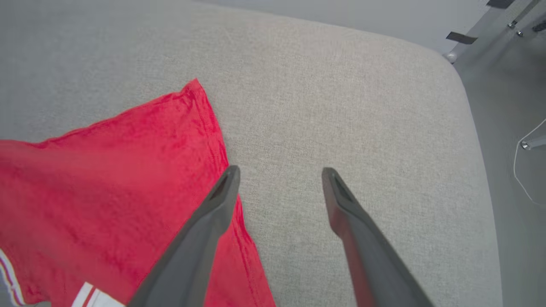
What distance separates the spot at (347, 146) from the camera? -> 25.8 cm
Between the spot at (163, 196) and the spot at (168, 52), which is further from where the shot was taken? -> the spot at (168, 52)
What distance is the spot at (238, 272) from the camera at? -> 20.0 cm
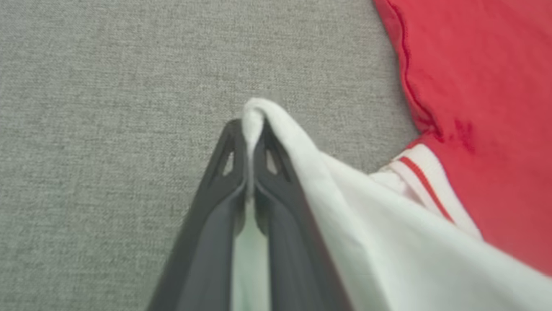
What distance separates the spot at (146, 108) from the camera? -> 13.6 cm
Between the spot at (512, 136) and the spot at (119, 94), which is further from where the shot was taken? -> the spot at (512, 136)
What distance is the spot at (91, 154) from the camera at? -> 12.4 cm
